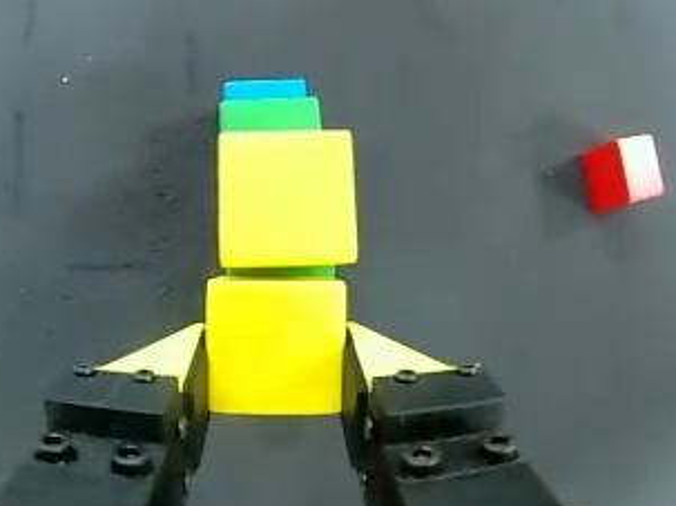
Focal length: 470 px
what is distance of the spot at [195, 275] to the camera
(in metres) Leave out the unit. 0.185
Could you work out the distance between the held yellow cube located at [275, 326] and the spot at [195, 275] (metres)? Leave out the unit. 0.093
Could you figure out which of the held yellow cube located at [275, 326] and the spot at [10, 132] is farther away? spot at [10, 132]
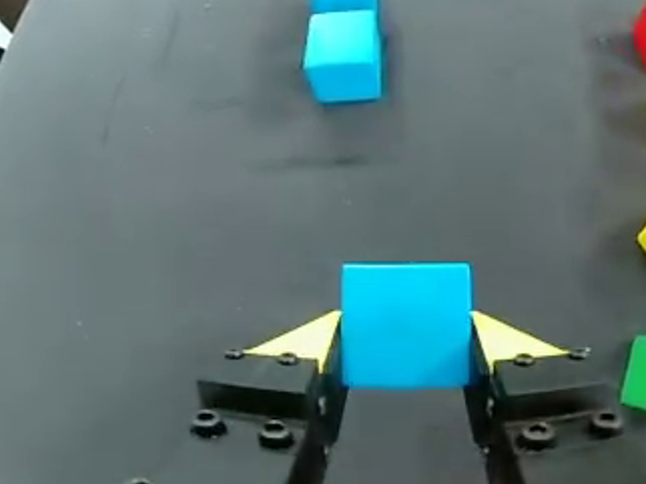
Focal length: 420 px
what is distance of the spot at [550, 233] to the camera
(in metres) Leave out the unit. 0.157
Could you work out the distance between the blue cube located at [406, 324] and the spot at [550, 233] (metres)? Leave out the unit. 0.097
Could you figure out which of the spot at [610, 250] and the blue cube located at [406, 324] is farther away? spot at [610, 250]
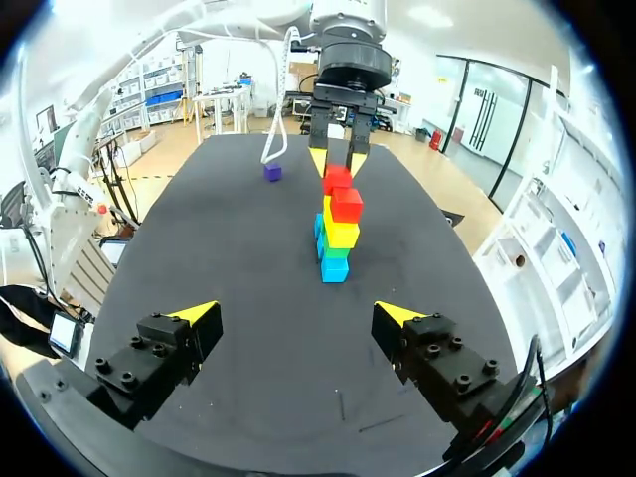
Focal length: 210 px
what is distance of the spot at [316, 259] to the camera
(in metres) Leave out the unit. 0.312
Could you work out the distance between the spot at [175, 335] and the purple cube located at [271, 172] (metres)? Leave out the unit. 0.422
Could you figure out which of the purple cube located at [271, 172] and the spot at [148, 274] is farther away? purple cube located at [271, 172]
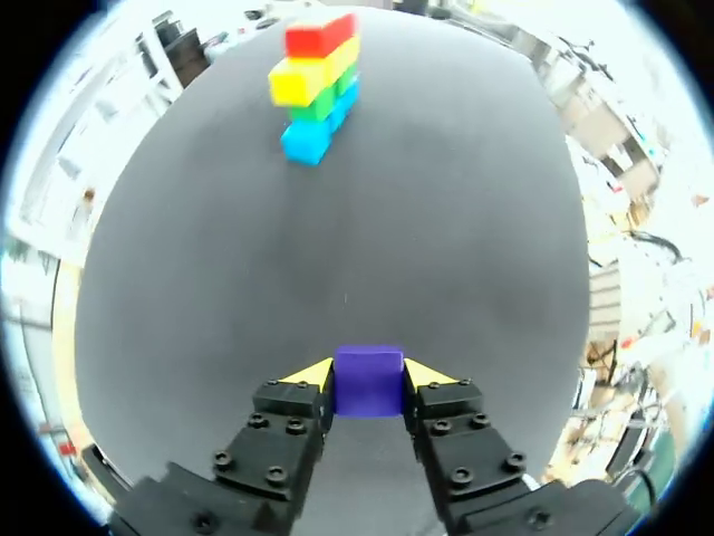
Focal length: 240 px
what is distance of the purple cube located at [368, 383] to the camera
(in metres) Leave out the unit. 0.097
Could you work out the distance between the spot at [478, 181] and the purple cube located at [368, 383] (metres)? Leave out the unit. 0.204
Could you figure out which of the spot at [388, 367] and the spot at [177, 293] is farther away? spot at [177, 293]
